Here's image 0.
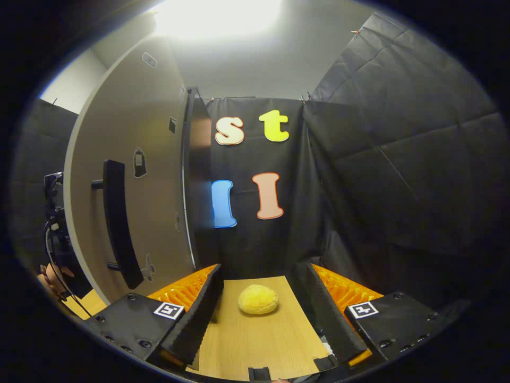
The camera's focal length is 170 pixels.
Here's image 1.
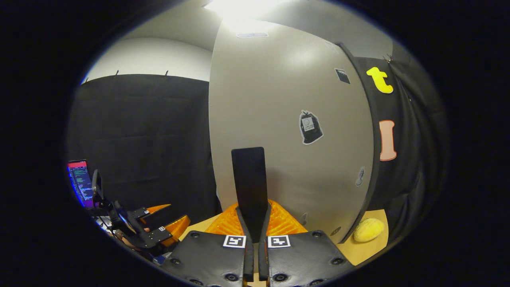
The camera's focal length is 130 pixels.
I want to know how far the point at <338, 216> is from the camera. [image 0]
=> The camera sees the point at <338, 216> at a depth of 27.9 inches.
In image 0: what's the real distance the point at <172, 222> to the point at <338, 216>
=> The distance separating the point at <172, 222> and the point at <338, 216> is roughly 27.1 inches.
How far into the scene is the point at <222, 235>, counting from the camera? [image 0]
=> From the lens, the point at <222, 235> is about 32.4 inches away.
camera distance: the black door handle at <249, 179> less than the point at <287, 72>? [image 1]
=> yep
